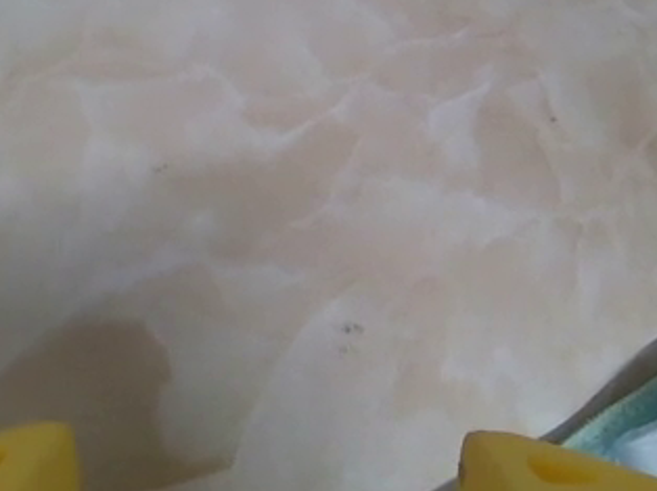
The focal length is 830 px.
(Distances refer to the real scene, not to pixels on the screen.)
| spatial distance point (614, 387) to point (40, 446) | 12.1 centimetres |
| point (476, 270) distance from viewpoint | 15.6 centimetres |
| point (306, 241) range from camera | 13.6 centimetres |
